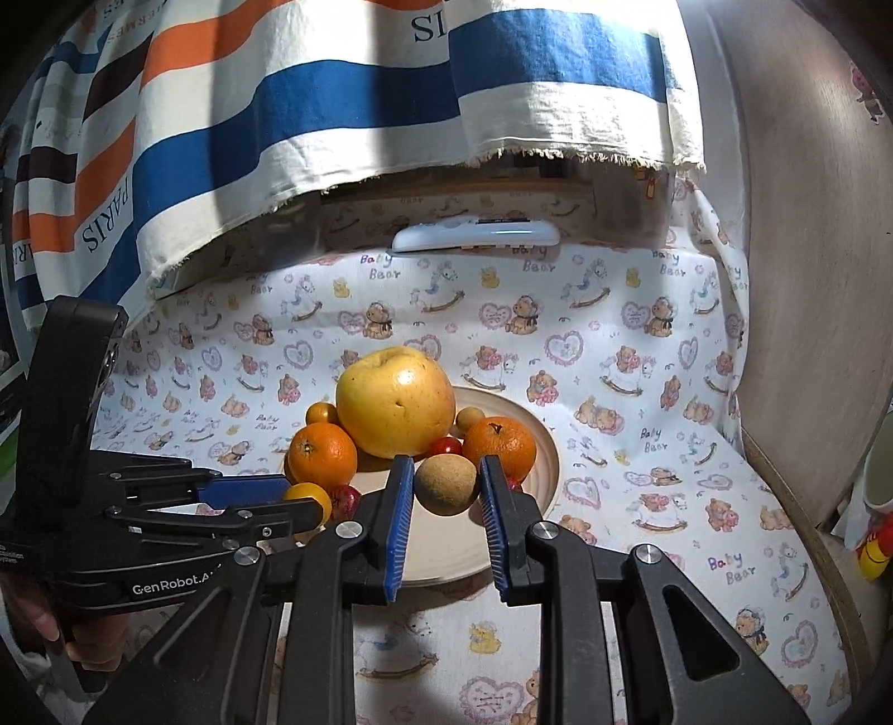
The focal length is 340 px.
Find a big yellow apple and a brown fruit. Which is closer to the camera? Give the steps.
Big yellow apple: pixel (395, 399), depth ~ 22.1 cm
Brown fruit: pixel (447, 477), depth ~ 11.3 cm
Comparison: 11.3 < 22.1
Closer: brown fruit
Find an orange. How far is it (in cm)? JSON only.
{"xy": [321, 457], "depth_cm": 20.7}
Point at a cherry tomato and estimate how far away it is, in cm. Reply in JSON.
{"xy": [447, 444], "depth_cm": 23.5}
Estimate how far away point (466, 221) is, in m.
0.26
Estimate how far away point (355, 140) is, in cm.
21.8
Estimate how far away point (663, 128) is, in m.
0.16
